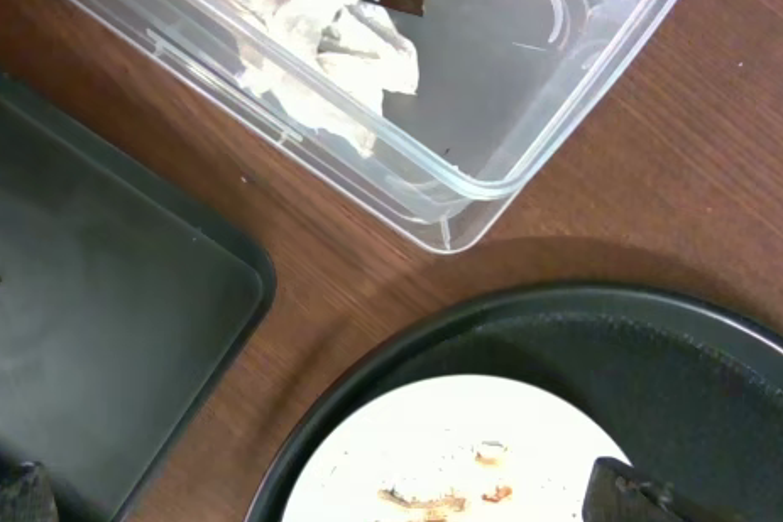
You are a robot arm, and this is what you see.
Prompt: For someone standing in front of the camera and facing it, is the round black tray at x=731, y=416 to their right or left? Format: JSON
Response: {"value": "left"}

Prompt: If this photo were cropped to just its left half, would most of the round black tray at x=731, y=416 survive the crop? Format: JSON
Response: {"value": "no"}

